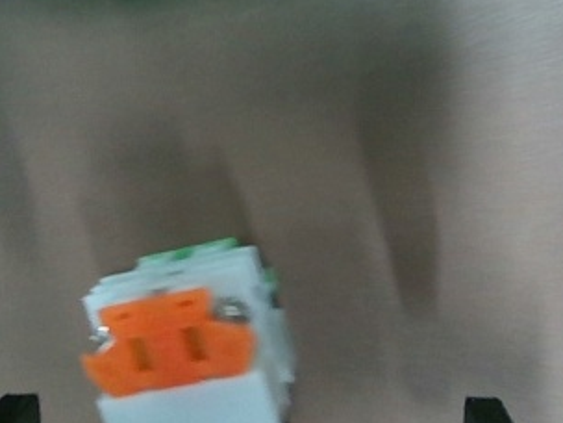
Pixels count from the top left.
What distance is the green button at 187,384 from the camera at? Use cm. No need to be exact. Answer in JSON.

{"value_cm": 14}

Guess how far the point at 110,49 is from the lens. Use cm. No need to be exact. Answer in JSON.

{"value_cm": 15}

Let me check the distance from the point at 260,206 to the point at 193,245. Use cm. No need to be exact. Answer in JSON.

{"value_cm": 2}

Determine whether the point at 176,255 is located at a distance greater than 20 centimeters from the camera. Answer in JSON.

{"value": false}

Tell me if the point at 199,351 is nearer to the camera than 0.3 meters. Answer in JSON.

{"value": true}

